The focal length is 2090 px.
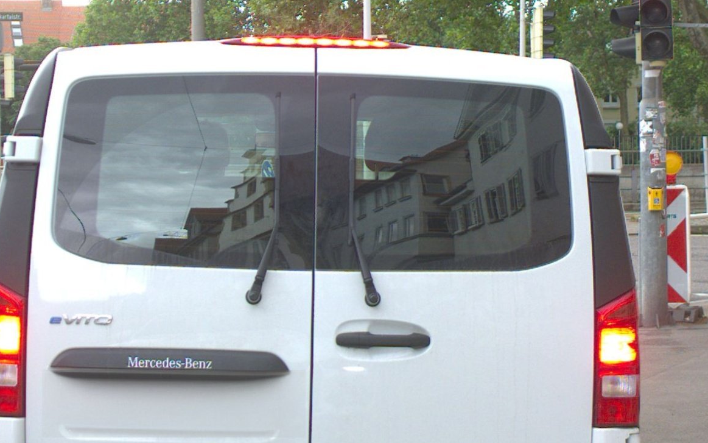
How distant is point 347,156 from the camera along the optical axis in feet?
18.0

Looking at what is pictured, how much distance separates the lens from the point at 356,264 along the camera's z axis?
5.47 metres

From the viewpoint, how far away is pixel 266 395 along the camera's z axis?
546 centimetres

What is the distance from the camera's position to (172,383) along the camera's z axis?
542cm

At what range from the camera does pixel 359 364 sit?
5.37m

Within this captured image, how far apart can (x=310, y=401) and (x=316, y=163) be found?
62cm

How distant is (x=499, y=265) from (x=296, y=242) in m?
0.53

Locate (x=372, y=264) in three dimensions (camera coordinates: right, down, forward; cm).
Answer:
(5, 11, 543)

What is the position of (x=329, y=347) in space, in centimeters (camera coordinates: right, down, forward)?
(-6, 32, 542)

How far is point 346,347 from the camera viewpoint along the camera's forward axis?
5.43m

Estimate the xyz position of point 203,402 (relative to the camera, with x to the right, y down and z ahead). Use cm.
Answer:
(-39, 47, 542)

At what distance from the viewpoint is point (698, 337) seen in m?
17.0

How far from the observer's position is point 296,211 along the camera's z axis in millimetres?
5429

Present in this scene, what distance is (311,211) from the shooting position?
5439mm

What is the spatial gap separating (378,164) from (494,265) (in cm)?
41
